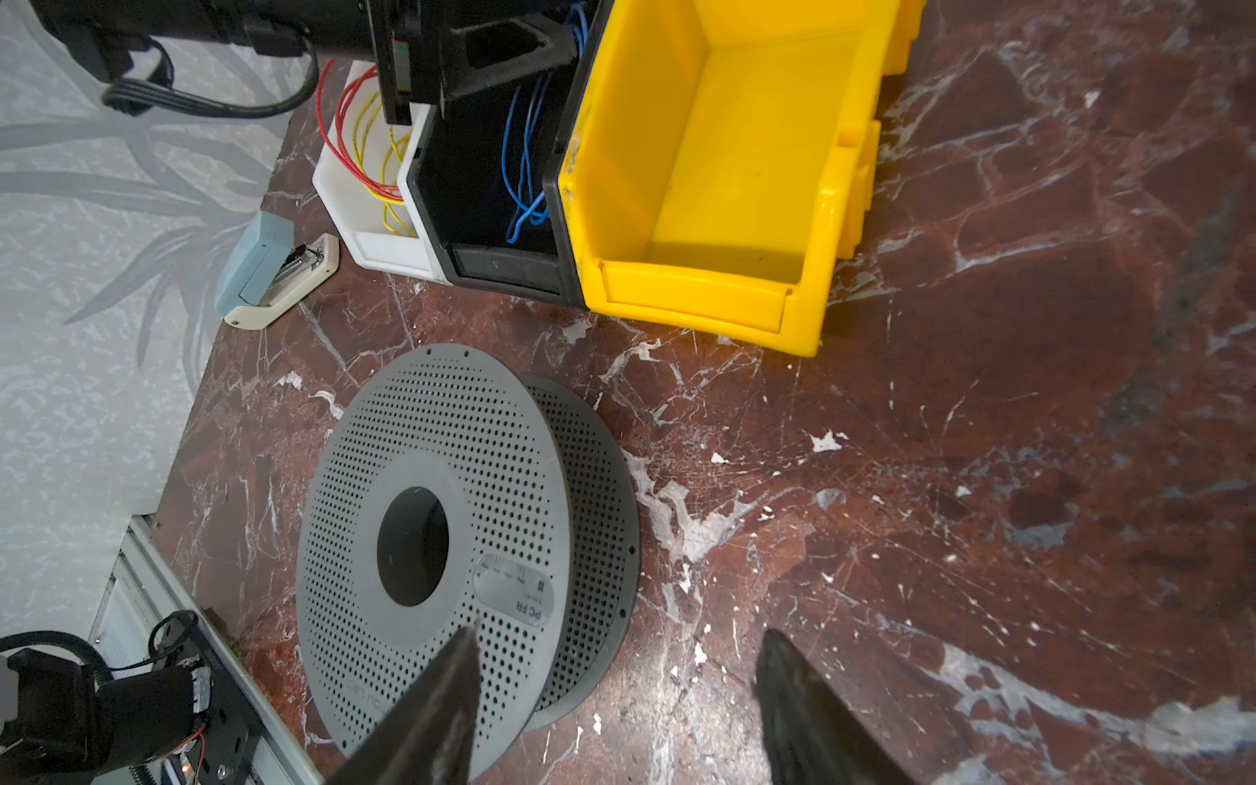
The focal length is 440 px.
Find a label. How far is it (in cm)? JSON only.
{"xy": [512, 587], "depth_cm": 18.8}
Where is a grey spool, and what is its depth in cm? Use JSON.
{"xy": [442, 451], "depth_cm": 22.5}
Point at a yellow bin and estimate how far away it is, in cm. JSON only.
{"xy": [721, 159], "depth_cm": 25.3}
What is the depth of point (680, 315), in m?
0.212
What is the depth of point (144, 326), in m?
0.553
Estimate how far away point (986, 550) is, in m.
0.169
